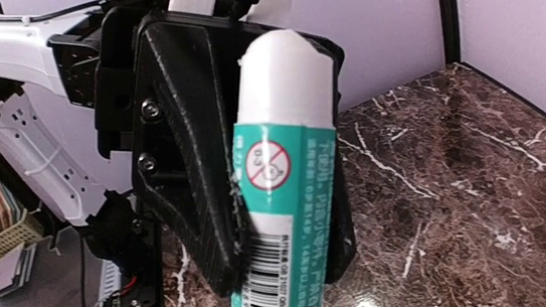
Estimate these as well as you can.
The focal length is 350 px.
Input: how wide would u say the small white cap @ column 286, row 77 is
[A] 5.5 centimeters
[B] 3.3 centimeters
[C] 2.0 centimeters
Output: [C] 2.0 centimeters
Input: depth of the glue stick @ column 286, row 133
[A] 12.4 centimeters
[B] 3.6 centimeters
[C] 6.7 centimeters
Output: [C] 6.7 centimeters
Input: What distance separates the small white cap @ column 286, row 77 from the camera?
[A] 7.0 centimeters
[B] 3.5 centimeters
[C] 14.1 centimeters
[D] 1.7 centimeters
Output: [A] 7.0 centimeters
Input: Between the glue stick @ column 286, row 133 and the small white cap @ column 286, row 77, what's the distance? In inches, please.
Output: 0.5 inches
